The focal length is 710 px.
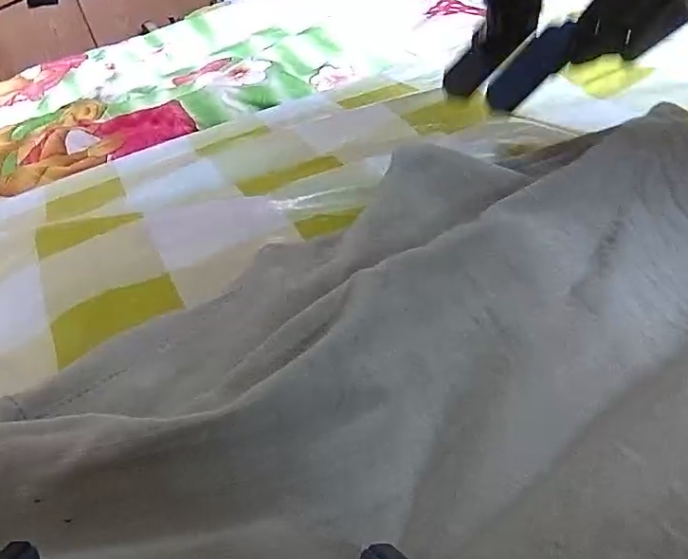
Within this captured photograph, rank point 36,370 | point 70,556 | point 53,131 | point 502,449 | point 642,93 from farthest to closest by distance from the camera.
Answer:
point 53,131
point 642,93
point 36,370
point 502,449
point 70,556

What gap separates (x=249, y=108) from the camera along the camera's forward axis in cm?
55.7

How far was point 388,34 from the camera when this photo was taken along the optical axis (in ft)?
2.243

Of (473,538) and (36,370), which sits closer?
(473,538)

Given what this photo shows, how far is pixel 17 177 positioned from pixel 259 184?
30.4 cm

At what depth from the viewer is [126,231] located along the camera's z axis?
0.324m

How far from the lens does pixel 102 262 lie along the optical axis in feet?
0.994

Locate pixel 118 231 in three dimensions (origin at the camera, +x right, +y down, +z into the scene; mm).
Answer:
(-106, -24, 327)

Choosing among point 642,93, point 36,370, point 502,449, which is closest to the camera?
point 502,449

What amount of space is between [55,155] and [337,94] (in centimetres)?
24.5

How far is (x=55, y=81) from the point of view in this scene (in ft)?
3.115

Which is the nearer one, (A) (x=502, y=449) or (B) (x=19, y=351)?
(A) (x=502, y=449)

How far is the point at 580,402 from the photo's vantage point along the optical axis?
0.169 metres

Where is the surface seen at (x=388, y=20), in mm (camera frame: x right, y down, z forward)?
(57, -281, 733)

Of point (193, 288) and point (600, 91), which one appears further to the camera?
point (600, 91)

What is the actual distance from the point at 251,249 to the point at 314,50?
1.344 ft

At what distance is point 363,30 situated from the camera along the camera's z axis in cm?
70.2

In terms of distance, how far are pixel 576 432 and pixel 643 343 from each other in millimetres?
36

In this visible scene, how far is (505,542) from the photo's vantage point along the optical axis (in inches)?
5.66

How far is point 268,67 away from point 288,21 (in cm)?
35.7

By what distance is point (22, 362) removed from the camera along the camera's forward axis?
0.836 feet

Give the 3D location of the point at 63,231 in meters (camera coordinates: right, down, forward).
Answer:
(-0.142, -0.027, 0.342)
